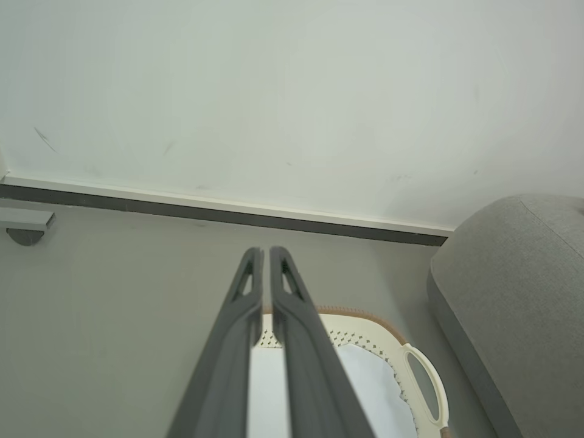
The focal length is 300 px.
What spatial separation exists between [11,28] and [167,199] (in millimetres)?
428

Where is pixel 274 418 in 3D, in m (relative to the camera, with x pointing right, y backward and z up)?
(-0.025, -0.409, -0.286)

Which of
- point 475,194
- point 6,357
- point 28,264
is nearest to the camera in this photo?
point 6,357

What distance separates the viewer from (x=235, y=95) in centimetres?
60.5

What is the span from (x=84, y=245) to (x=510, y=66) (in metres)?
0.987

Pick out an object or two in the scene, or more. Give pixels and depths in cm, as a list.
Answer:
- basket (357,319): 48.9 cm

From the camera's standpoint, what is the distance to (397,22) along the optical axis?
0.571 metres

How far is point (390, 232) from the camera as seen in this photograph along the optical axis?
0.903 metres

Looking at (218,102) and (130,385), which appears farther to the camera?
(218,102)

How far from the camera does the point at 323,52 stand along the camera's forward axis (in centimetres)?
58.3

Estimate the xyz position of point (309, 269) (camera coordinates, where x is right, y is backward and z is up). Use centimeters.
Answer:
(4.4, -74.4, -12.5)

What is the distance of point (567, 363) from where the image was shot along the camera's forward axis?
40.9 cm

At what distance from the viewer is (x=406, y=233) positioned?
91.7 cm

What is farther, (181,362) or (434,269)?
(434,269)

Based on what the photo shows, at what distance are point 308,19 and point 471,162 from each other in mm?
532

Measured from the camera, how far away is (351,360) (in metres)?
0.506

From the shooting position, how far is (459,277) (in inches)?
23.72

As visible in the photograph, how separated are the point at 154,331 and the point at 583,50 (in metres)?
1.027
